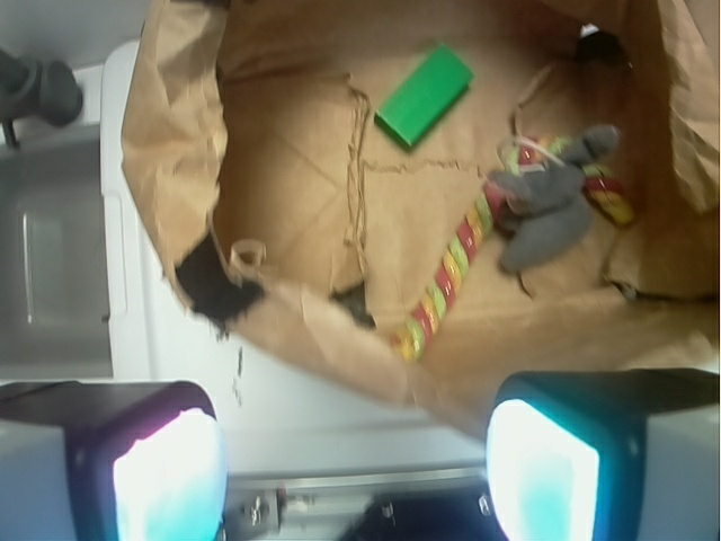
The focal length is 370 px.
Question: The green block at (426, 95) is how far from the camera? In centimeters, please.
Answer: 22.4 cm

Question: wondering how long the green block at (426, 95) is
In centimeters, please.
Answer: 6.4 cm

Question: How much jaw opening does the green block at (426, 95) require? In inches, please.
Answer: 1.2 in

